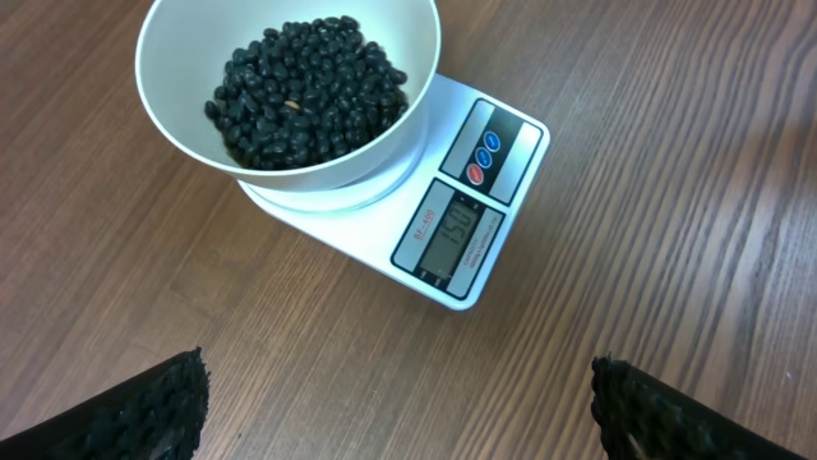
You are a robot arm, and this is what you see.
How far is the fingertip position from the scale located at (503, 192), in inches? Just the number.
8.4
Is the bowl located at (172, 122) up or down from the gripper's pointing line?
up
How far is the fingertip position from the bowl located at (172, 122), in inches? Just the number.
8.2
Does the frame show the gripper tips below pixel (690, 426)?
no
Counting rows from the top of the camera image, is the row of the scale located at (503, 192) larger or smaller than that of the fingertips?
smaller
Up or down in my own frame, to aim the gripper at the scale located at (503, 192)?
down
